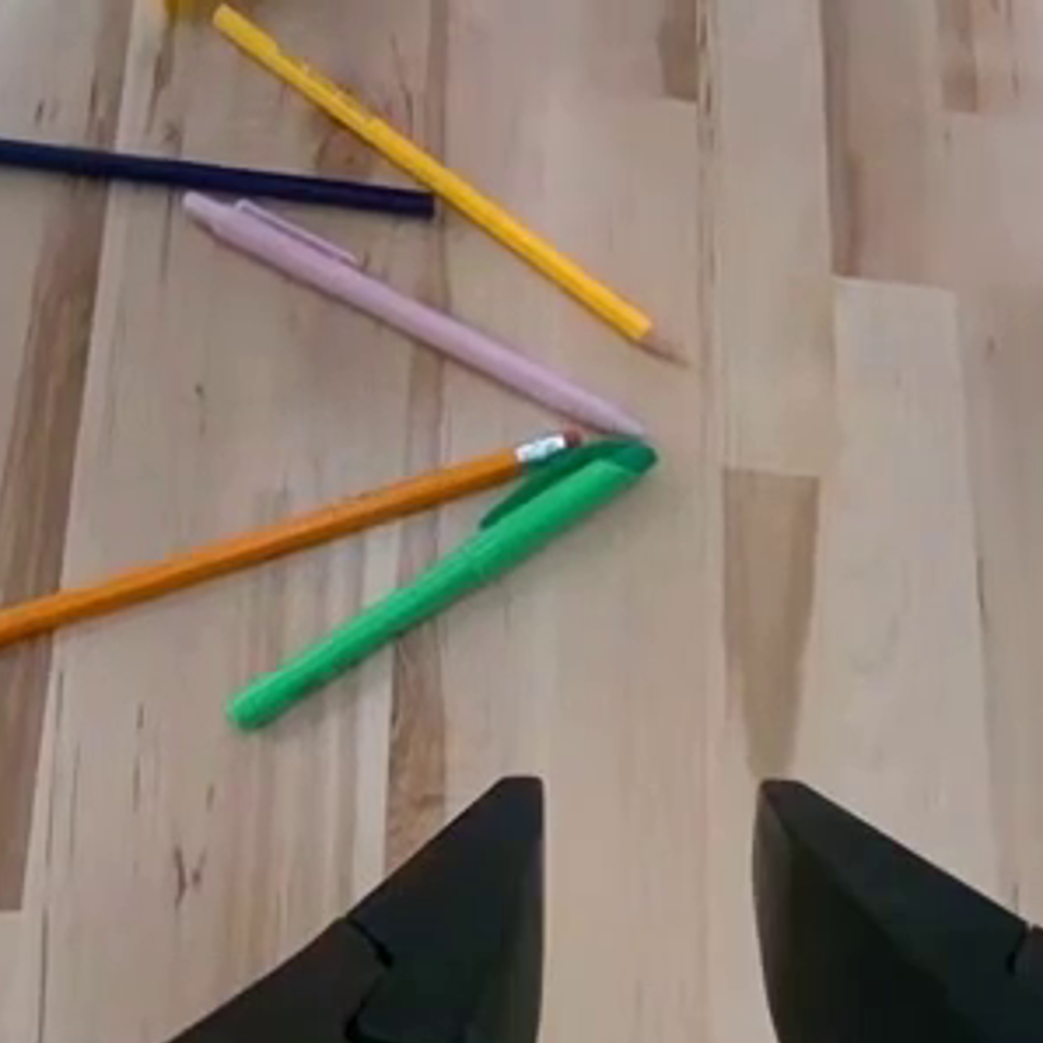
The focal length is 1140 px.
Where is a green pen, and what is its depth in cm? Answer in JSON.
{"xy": [593, 474], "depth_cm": 32.5}
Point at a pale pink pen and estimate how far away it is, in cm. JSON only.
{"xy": [250, 229], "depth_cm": 32.9}
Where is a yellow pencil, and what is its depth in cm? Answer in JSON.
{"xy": [474, 211], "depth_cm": 34.4}
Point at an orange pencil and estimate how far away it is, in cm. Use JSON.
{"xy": [33, 617], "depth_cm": 29.4}
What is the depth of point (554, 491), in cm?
32.3
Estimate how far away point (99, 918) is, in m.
0.288
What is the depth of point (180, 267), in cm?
32.7
